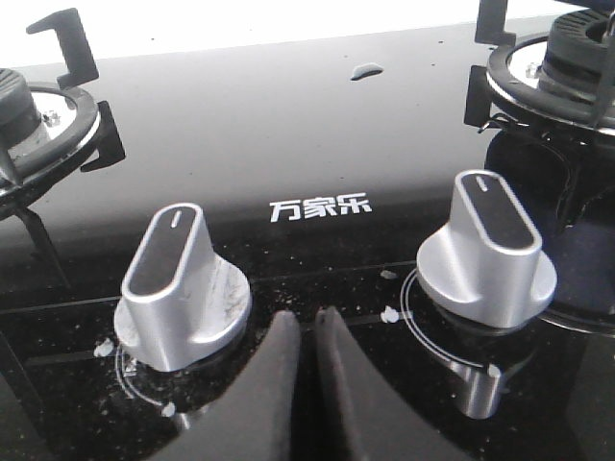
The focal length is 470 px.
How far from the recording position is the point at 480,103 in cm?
30.6

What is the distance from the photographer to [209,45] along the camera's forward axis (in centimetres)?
52.6

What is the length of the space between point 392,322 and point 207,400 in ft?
0.22

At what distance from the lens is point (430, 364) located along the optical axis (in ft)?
0.50

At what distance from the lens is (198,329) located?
144mm

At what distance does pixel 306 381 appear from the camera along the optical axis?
0.298 ft

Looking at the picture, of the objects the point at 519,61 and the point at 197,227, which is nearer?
the point at 197,227

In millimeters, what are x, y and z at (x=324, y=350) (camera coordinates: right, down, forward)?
(3, 25, 87)

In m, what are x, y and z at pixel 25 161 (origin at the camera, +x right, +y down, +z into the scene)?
(-0.157, -0.028, 0.266)

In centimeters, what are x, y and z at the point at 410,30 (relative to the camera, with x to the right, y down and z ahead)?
(10.1, -17.8, 46.8)

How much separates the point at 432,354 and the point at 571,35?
0.24 m

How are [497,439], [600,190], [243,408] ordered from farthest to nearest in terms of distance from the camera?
[600,190]
[497,439]
[243,408]

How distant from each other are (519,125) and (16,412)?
0.28m

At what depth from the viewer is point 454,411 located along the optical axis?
0.455ft

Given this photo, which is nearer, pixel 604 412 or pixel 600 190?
pixel 604 412

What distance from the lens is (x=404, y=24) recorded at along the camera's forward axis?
497 mm

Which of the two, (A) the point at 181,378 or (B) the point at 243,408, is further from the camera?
(A) the point at 181,378

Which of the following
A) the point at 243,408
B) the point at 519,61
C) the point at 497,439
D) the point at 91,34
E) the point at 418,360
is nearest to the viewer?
the point at 243,408

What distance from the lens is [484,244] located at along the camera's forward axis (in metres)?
0.13

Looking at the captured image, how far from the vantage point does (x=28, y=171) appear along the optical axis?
263 mm

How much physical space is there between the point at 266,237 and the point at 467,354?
98mm

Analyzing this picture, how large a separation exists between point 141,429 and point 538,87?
0.29 meters

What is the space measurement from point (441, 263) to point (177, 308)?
0.09 meters
